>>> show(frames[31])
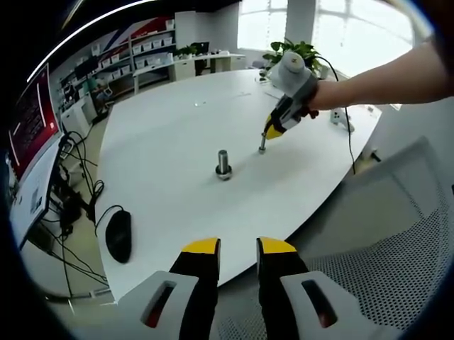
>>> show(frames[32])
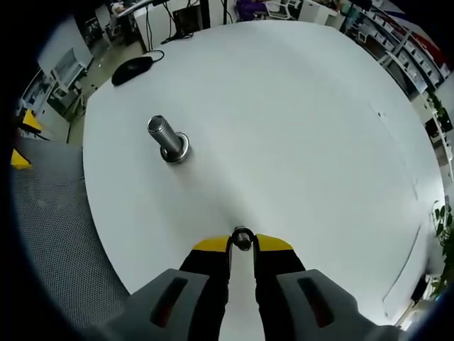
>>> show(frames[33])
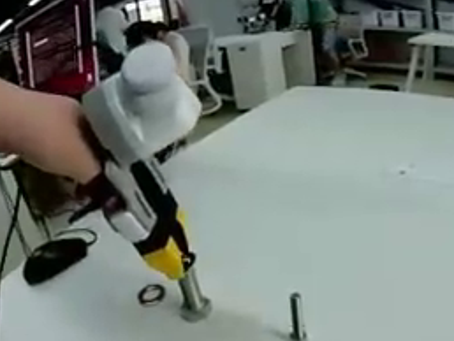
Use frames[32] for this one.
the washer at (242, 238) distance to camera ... 11.9 cm
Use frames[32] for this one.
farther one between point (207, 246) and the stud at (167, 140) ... The stud at (167, 140)
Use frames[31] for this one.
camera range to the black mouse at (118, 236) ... 20.2 cm
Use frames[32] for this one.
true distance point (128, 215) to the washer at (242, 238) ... 14.9 cm
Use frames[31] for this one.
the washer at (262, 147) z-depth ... 37.6 cm
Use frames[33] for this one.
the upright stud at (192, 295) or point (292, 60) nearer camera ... The upright stud at (192, 295)
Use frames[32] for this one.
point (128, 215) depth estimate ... 15.0 cm
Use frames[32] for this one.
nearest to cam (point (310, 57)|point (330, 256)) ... Point (330, 256)
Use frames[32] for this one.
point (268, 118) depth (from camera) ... 19.0 cm
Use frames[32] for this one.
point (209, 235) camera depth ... 14.8 cm
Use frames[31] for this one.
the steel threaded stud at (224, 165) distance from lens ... 30.2 cm
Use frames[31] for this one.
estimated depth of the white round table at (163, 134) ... 44.4 cm
